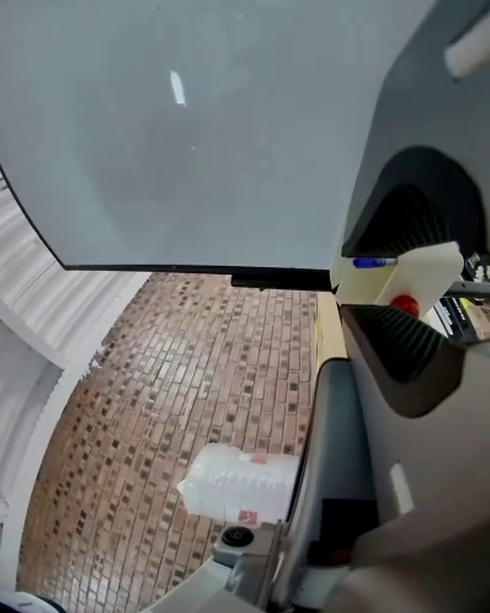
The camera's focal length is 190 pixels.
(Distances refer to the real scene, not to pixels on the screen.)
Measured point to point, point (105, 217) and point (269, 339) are 105.3 centimetres apart.
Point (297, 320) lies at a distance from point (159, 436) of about 106.5 centimetres.
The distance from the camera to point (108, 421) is 91.2 centimetres.
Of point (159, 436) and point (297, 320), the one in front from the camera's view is point (159, 436).
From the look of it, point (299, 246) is 25.6 centimetres from the camera.
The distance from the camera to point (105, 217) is 27.3 centimetres.
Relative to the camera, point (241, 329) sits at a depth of 124.3 centimetres.
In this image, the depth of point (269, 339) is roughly 117.2 centimetres.
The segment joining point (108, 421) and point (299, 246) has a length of 136.2 centimetres.
